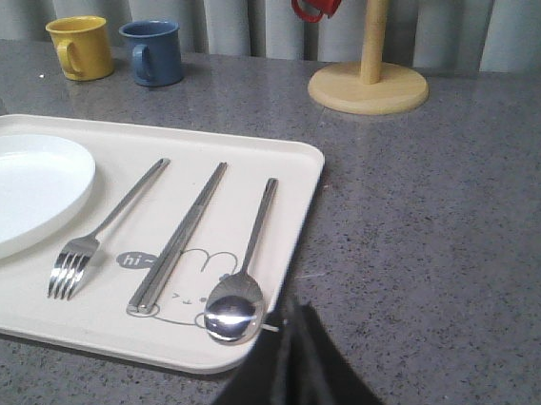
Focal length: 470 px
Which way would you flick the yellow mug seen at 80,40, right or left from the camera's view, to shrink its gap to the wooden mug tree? right
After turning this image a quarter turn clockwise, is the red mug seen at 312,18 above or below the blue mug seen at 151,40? below
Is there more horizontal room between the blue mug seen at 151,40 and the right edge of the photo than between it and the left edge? yes
